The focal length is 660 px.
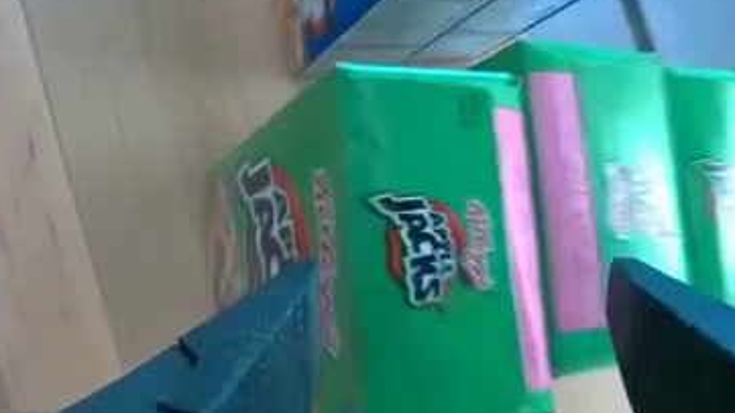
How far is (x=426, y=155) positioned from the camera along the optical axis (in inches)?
4.80

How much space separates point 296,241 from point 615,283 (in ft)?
0.229

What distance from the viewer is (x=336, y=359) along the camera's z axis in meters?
0.122

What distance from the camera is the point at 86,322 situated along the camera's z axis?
341 millimetres

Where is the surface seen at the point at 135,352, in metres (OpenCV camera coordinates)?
(-0.071, 0.045, 0.209)

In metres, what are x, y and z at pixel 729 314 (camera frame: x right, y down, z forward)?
(0.045, 0.013, 0.080)

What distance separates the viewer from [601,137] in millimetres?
141

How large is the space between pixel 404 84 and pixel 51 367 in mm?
281

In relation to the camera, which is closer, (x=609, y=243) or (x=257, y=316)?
(x=257, y=316)

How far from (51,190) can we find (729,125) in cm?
31.0

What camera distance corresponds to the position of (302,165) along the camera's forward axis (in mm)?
139

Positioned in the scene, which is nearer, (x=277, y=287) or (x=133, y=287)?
(x=277, y=287)

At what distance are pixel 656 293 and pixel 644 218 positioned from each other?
0.061 meters

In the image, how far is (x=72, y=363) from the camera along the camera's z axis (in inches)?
13.23

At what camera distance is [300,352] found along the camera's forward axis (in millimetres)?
87

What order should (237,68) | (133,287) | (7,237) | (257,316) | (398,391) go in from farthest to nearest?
(7,237) → (237,68) → (133,287) → (398,391) → (257,316)

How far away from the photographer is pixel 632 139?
0.473 ft

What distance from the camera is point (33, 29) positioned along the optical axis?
21.0 centimetres

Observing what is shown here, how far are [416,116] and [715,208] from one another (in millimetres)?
80

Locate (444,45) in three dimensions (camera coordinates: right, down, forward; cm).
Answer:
(2.8, -5.7, 23.1)

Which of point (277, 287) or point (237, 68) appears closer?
point (277, 287)

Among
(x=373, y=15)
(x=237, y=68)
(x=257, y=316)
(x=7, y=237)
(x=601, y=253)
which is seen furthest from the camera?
(x=7, y=237)
